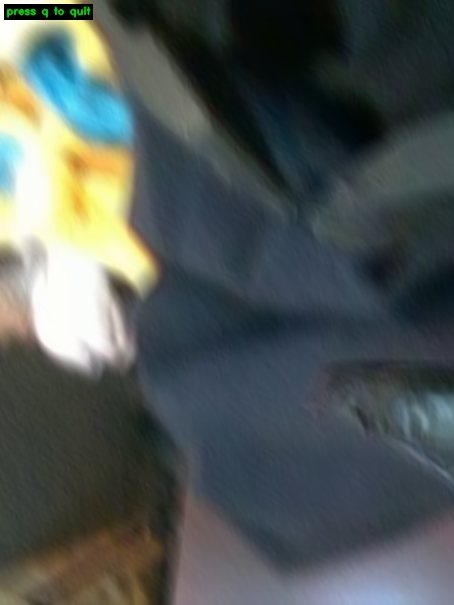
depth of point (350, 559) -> 273 mm.
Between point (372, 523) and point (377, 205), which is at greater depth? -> Point (372, 523).
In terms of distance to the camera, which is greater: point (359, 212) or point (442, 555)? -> Point (442, 555).
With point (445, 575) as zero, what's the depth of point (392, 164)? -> -165 mm.
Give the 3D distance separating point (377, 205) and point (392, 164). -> 5 mm.
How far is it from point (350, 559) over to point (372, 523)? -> 22 mm.
